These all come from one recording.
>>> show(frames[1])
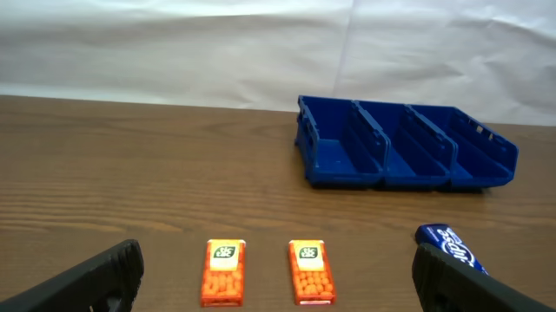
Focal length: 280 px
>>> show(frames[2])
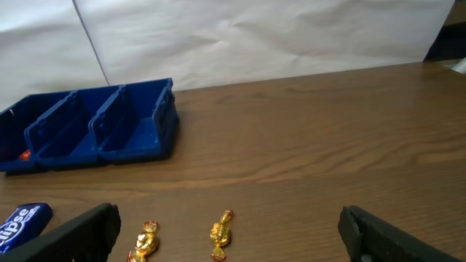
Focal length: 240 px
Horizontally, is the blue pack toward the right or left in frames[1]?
Right.
